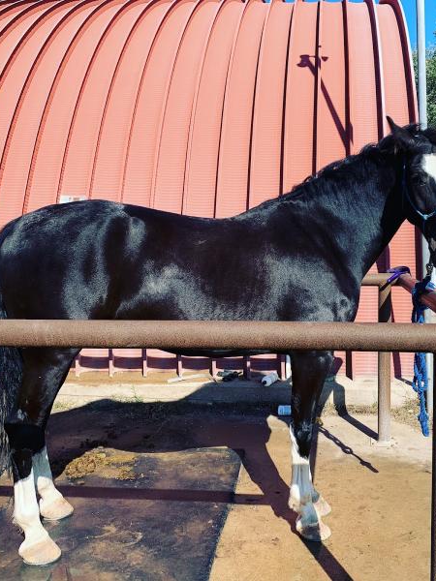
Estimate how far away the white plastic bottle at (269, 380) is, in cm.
533.0
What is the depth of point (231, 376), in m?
5.514
